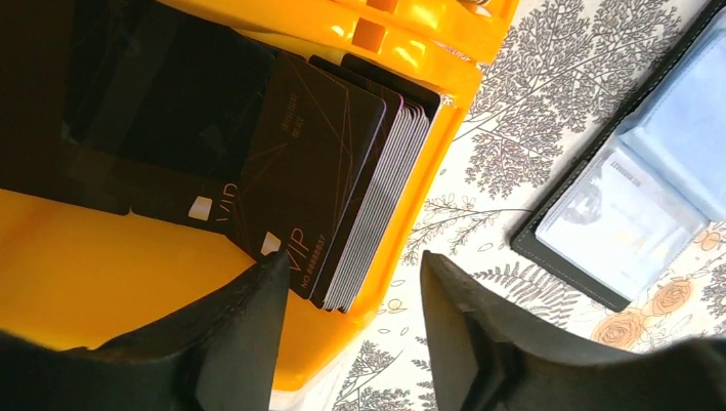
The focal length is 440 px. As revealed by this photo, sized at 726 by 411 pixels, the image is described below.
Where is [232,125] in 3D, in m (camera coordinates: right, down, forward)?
(-0.053, -0.033, 0.181)

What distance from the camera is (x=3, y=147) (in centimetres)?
17.0

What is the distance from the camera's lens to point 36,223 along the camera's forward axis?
174 mm

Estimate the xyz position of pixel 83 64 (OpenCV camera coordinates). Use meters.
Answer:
(-0.104, -0.053, 0.163)

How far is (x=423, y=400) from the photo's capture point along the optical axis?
0.931 ft

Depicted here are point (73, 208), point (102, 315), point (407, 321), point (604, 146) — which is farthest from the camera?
point (407, 321)

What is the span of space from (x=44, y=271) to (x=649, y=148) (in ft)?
0.89

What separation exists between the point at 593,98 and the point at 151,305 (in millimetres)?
215

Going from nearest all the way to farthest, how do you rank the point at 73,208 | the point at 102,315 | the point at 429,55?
the point at 429,55 → the point at 102,315 → the point at 73,208

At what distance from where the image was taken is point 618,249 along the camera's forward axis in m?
0.25

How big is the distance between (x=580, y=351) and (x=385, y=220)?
0.329 feet

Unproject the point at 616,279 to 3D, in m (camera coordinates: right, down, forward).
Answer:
(0.149, 0.043, 0.256)

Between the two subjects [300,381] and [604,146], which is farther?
[604,146]

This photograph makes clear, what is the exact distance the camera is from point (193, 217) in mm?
195

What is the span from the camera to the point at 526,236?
0.23 metres

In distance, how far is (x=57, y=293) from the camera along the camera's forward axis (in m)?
0.15

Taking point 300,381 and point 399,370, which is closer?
point 300,381

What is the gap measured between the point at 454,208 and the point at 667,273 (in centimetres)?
15.7

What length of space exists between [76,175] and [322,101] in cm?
10.8

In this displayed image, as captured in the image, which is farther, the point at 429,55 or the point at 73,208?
the point at 73,208

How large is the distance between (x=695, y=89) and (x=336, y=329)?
20.1 centimetres

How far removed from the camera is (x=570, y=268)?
0.813ft

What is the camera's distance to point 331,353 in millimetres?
164
